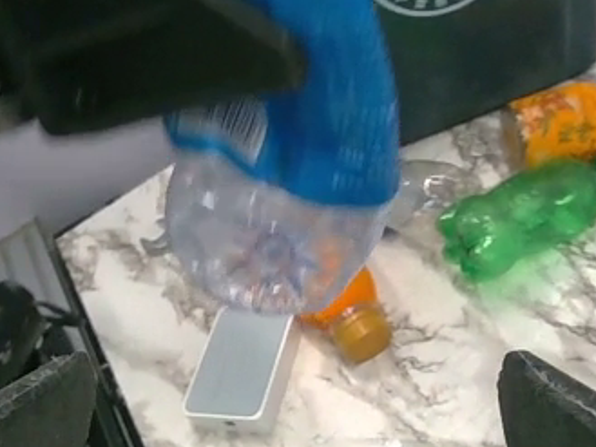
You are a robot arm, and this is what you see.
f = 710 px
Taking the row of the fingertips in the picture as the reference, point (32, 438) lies below it.
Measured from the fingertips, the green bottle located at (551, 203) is 40.4 cm away.
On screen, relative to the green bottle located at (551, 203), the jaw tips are lower.
